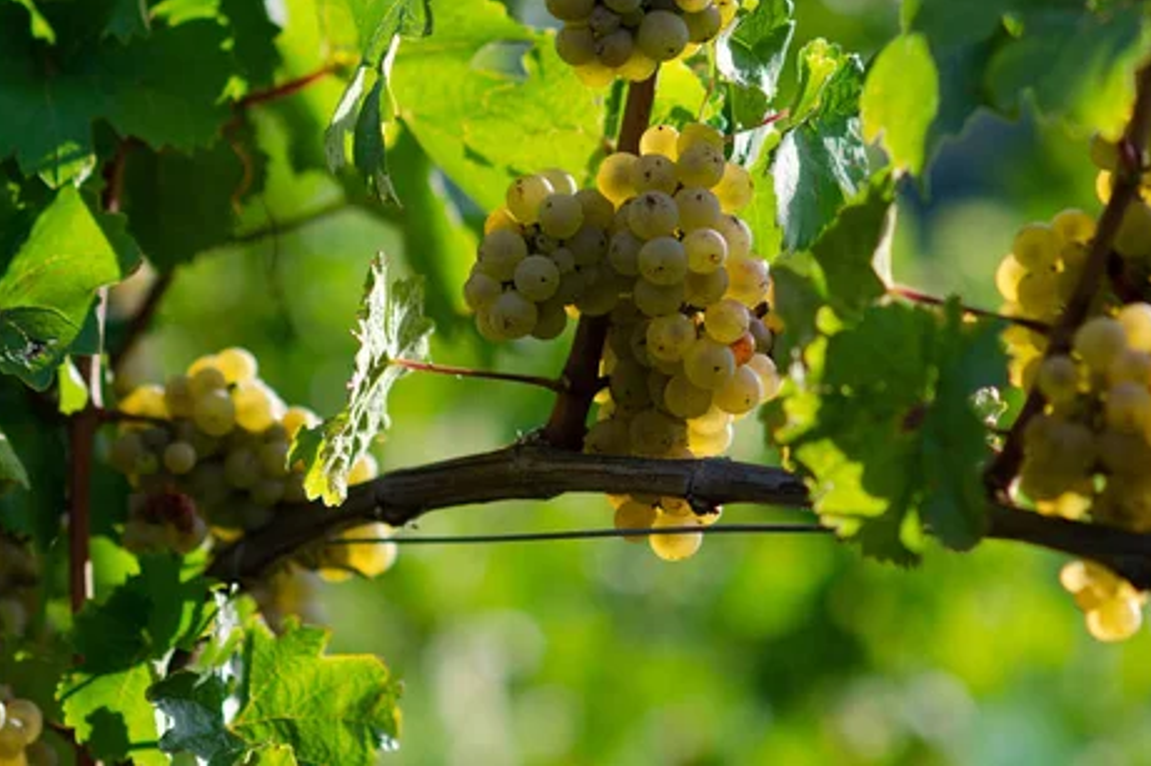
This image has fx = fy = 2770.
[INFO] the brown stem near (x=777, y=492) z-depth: 90.2 cm
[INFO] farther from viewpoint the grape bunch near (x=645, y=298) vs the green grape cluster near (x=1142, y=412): the grape bunch
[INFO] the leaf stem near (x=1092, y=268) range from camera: 86.6 cm
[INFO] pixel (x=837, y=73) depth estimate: 104.7 cm
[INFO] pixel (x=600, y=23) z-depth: 98.2 cm
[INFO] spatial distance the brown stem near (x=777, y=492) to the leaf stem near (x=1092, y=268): 12.7 cm
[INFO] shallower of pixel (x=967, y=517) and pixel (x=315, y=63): pixel (x=967, y=517)
